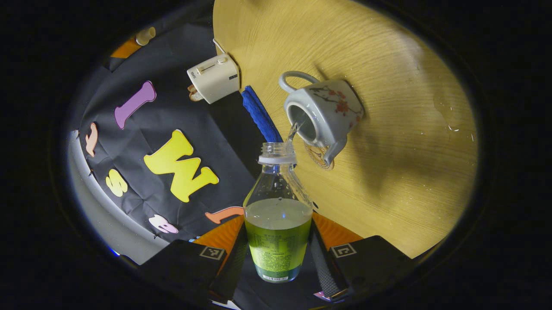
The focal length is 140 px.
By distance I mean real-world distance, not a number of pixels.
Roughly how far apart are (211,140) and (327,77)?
0.507m

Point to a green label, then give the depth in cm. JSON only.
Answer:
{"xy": [278, 250], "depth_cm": 9.0}

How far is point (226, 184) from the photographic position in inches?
22.58

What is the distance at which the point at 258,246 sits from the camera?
9.5 centimetres

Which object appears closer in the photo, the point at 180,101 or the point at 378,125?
the point at 378,125

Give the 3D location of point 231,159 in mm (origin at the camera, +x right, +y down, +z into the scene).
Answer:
(-183, 5, 550)

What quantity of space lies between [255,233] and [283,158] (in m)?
0.072

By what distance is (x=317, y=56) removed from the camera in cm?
10.0

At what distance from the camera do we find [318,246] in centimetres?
7.5

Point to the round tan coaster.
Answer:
(318, 155)

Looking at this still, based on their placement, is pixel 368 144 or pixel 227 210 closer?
pixel 368 144

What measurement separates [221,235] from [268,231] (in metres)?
0.038

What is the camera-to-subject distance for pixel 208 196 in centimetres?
57.2

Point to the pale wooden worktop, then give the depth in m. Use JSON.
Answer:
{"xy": [388, 142], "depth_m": 0.100}

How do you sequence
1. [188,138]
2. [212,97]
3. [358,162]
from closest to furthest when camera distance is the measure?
1. [358,162]
2. [212,97]
3. [188,138]

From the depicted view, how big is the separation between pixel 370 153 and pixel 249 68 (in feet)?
1.075

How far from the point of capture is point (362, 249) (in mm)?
53

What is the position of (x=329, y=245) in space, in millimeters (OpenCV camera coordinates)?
(36, 67, 70)

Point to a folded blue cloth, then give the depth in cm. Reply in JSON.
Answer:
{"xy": [258, 113], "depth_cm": 38.7}

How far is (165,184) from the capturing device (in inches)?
19.72

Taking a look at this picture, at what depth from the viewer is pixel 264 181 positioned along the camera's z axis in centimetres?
10.6
